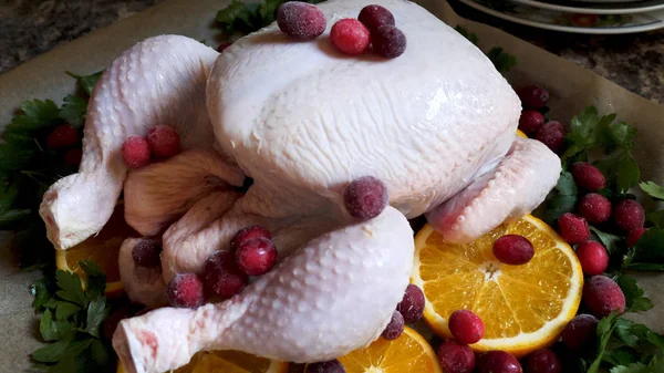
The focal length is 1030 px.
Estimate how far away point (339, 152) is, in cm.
42.0
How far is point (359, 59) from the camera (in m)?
0.440
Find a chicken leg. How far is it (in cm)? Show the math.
Pixel: (122, 117)
Edges: (51, 241), (193, 40)
Apparent size = √((193 − 51)² + (241 − 40)²) = 246 px
Real size ≈ 11.2 cm
Distance from the camera = focal length × real size ÷ apparent size = 1030 × 11.2 ÷ 246 = 46.9 cm
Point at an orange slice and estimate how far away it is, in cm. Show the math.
Pixel: (499, 286)
Edges: (413, 272), (579, 297)
Apparent size = √((579 − 413)² + (297 − 272)²) = 168 px
Real size ≈ 7.8 cm
Distance from the camera = focal length × real size ÷ apparent size = 1030 × 7.8 ÷ 168 = 47.8 cm
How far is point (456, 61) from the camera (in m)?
0.448
